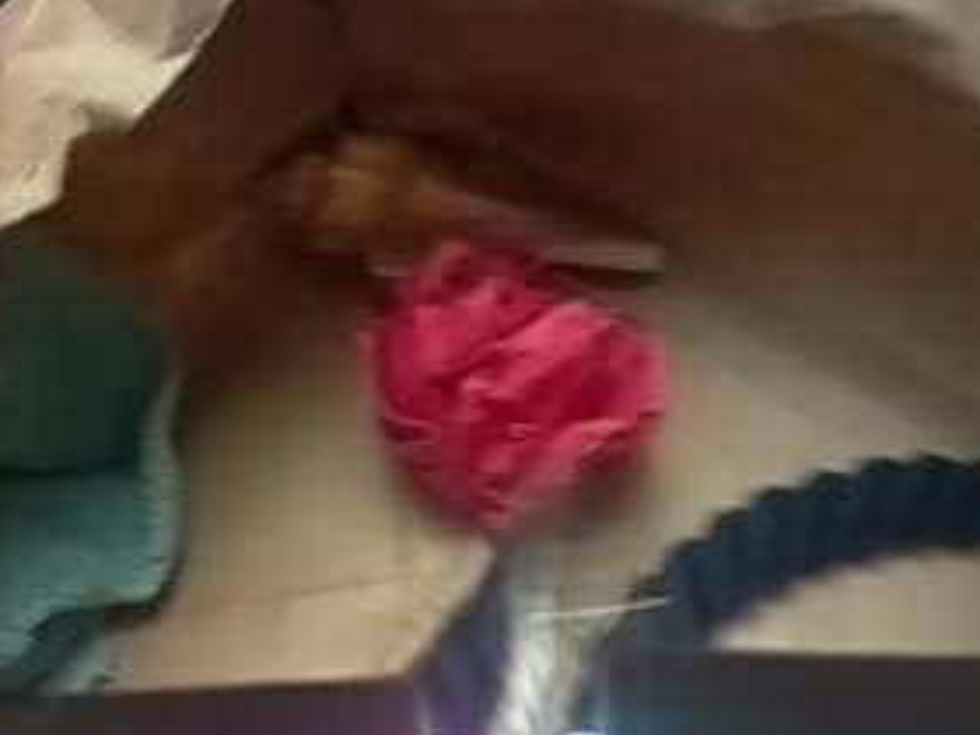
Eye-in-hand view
Does a 1 inch opening suffice to grasp the red fabric flower across its width? Answer yes or no. no
How far off is the red fabric flower from whoever took this picture? Round it. 8 inches.
